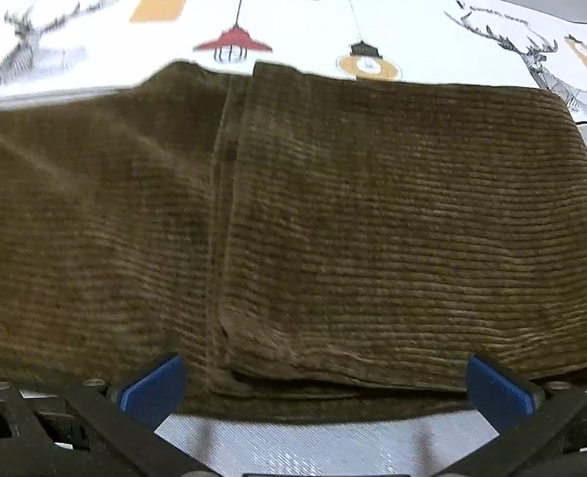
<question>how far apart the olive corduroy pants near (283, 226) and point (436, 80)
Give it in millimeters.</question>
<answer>260 mm</answer>
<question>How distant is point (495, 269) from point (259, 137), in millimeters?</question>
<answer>172 mm</answer>
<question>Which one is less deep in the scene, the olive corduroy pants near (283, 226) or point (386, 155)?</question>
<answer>the olive corduroy pants near (283, 226)</answer>
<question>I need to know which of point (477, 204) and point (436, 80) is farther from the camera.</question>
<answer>point (436, 80)</answer>
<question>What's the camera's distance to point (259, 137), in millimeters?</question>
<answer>277 mm</answer>
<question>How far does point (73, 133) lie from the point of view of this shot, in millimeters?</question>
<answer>280 mm</answer>
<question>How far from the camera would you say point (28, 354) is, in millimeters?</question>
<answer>193 mm</answer>
